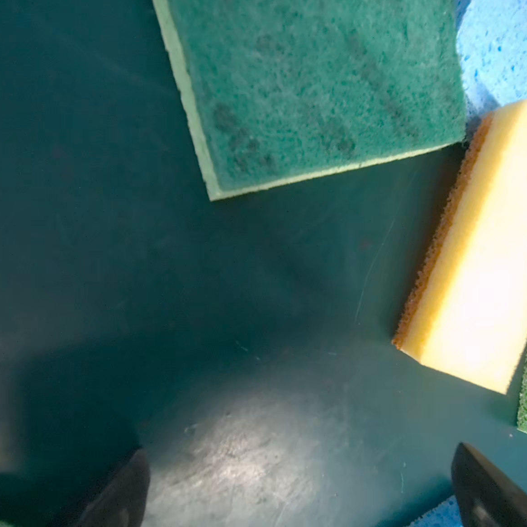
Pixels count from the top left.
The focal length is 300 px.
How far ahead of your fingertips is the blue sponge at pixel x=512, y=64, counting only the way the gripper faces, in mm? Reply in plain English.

Counting only the direction the gripper points, the blue sponge at pixel x=512, y=64 is ahead of the jaw tips by 116 millimetres.

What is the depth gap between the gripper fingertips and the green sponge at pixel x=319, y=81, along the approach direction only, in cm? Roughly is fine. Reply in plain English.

Along the tool axis, the green sponge at pixel x=319, y=81 sits beyond the tool tip by 5 centimetres.

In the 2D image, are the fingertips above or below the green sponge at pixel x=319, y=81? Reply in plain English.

In the 2D image, the fingertips are below the green sponge at pixel x=319, y=81.

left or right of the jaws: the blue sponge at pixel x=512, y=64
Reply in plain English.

The blue sponge at pixel x=512, y=64 is positioned to the gripper's right.

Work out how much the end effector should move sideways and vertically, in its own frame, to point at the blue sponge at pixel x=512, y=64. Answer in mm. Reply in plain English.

The in-plane displacement from the gripper axis to the blue sponge at pixel x=512, y=64 amounts to 105 millimetres right and 106 millimetres up.

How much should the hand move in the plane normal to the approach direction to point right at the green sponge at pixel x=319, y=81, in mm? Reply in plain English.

To center the green sponge at pixel x=319, y=81 on the tool axis, the gripper moves 6 millimetres right and 95 millimetres up.

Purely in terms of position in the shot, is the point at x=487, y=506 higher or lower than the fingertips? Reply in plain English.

The point at x=487, y=506 is lower in the shot.

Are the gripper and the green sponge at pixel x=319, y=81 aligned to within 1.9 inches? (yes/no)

No.

